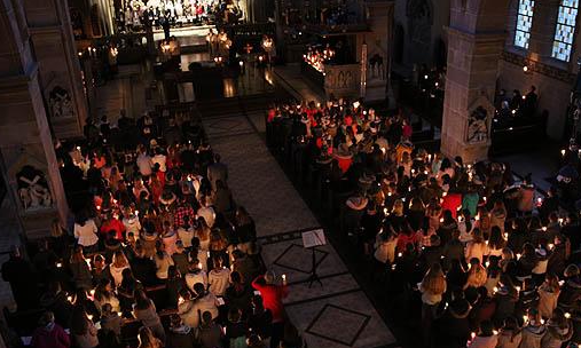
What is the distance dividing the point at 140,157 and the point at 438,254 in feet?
25.9

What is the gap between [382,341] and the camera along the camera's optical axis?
9.50 metres

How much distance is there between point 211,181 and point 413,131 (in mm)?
7101

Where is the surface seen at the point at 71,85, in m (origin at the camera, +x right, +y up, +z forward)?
(-6.71, 2.73, 17.34)

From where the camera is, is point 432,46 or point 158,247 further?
point 432,46

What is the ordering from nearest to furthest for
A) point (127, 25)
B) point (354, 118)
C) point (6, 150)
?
point (6, 150) < point (354, 118) < point (127, 25)

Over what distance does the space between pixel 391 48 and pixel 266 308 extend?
45.0ft

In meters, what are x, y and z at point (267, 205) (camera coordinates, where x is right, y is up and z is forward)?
(-0.58, -0.80, 14.11)

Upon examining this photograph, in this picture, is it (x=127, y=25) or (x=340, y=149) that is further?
(x=127, y=25)

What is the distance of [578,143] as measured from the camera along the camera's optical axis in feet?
44.3

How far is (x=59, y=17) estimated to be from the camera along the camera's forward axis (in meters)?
16.4

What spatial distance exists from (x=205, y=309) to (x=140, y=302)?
3.35 feet

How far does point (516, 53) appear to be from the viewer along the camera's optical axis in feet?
63.3

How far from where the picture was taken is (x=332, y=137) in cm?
1525

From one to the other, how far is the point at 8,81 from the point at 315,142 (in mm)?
7007

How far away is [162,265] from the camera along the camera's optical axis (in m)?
9.86

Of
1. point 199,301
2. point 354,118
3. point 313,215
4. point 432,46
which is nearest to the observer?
point 199,301

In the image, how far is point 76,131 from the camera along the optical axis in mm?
17753

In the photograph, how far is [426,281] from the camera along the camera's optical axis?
28.6ft

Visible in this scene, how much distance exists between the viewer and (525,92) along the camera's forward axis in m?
18.9

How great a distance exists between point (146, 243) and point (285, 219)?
4.03 metres

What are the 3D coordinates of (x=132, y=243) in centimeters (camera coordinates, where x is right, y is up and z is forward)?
(-296, -130, 1054)

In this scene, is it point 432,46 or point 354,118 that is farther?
point 432,46
